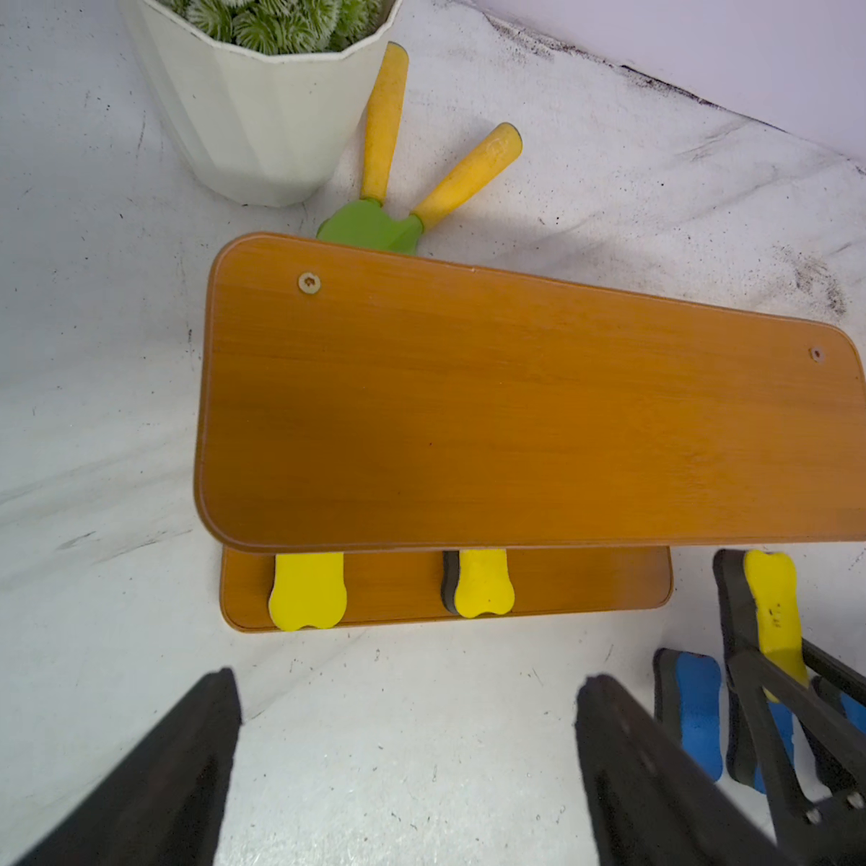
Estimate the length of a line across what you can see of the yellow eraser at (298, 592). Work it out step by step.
True size ≈ 3.7 cm
Edge pixels: (271, 593), (346, 591)
Size in pixels = √((346 - 271)² + (593 - 591)²) = 75 px
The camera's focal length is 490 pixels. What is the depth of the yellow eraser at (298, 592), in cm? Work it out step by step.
Distance from the camera = focal length × true size / size in pixels = 490 × 3.7 / 75 = 24.2 cm
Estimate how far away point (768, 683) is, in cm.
23.6
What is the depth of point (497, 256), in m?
0.366
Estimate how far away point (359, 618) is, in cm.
27.5
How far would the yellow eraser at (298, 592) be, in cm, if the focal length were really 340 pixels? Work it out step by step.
Distance from the camera = focal length × true size / size in pixels = 340 × 3.7 / 75 = 16.8 cm
